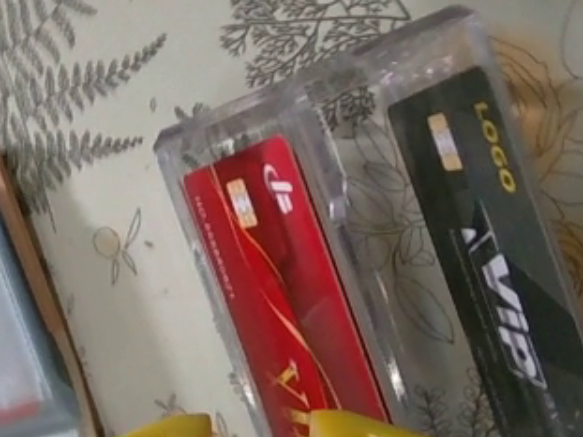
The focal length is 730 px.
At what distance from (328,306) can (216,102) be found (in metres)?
0.071

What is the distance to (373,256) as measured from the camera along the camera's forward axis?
18.7 cm

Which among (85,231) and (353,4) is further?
(85,231)

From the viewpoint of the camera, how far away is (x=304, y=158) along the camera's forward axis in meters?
0.138

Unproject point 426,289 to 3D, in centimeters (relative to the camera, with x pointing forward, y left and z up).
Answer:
(18.6, -3.3, -1.7)

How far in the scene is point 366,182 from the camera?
0.185 metres

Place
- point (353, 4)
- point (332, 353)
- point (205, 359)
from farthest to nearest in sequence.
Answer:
1. point (205, 359)
2. point (353, 4)
3. point (332, 353)

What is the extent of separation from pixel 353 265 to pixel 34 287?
0.353 feet

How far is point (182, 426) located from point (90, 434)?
0.444ft

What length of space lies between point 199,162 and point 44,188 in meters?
0.058

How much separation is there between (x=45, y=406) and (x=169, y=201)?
0.216 ft

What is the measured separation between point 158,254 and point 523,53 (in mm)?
107

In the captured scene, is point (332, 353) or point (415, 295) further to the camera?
point (415, 295)

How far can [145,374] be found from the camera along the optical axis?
0.678 feet

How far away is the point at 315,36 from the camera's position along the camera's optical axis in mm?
183

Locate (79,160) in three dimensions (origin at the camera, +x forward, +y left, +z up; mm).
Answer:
(201, 59, 16)

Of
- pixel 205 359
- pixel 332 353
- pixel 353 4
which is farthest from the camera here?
pixel 205 359

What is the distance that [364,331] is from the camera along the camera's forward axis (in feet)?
0.463

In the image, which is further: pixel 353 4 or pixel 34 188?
pixel 34 188

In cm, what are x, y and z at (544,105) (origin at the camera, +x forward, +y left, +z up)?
(17.5, -6.0, 2.7)

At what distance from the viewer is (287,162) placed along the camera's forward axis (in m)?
0.142

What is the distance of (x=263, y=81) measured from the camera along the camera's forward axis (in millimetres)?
188

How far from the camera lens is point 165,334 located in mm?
203
